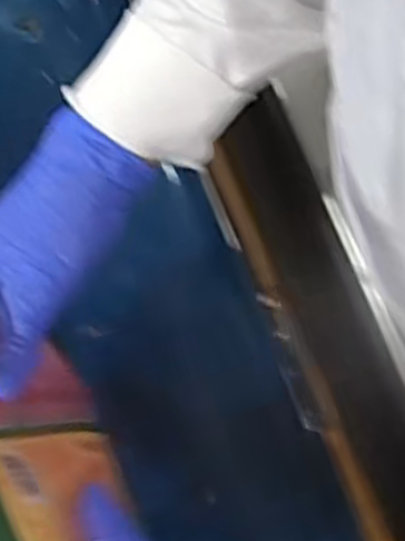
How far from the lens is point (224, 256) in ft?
1.873

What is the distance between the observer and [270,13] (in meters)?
0.379

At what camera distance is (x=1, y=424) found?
37.7 cm

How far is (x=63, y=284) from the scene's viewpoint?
1.292 feet

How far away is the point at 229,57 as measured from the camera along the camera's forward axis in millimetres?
385

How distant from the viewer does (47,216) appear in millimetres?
394

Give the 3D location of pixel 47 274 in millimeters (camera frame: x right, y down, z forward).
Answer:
(-69, 1, 393)

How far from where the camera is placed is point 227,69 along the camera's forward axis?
0.387m

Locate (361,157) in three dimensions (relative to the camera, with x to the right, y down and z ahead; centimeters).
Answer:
(5.3, -3.8, 27.8)

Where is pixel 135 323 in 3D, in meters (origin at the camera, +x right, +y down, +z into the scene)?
(-0.041, 0.032, 0.538)

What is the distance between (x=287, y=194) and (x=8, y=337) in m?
0.542

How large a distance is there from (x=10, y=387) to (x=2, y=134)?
246 millimetres

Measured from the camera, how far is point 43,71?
1.905ft

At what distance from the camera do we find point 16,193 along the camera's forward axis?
402 mm

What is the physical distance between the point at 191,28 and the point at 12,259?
132 mm
